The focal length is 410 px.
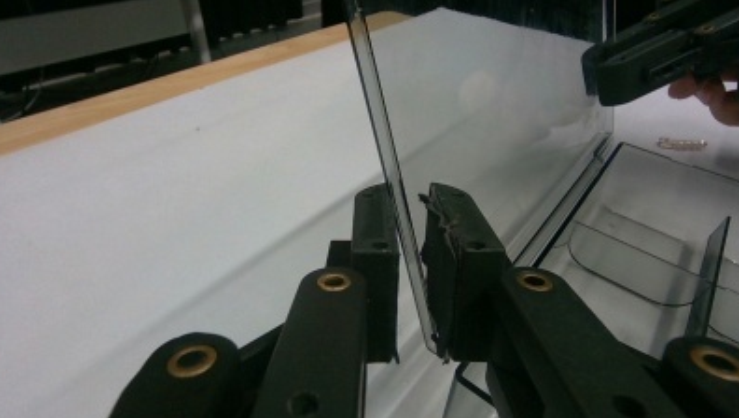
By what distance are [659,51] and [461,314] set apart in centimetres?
18.8

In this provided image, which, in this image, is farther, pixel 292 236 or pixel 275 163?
pixel 275 163

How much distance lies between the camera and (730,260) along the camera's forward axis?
0.218m

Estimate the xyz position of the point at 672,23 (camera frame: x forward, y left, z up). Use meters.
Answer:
(0.198, -0.150, 0.092)

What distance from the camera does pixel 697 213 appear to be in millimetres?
248

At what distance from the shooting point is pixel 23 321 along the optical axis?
0.575 feet

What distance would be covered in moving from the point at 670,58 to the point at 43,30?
5.729 ft

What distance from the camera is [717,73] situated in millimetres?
225

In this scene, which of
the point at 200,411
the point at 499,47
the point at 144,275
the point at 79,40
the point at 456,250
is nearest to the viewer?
the point at 200,411

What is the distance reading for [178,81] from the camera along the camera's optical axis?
41.9 centimetres

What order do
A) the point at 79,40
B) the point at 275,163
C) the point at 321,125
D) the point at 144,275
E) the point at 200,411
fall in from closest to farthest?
the point at 200,411
the point at 144,275
the point at 275,163
the point at 321,125
the point at 79,40

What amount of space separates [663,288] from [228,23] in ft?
7.417

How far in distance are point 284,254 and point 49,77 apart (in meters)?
1.836

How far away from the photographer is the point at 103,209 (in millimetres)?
233

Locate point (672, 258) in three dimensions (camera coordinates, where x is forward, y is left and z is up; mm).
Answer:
(218, -165, -27)

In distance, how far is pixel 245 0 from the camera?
6.747 feet

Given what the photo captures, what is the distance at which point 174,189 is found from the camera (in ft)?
0.818

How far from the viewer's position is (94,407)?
149mm

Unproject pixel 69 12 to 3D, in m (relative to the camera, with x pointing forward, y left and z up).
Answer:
(1.346, 1.004, 0.660)

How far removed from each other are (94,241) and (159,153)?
8.5 cm

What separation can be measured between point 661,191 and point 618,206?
0.137 feet

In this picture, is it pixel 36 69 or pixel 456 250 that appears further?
pixel 36 69

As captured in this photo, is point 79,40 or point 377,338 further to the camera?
point 79,40
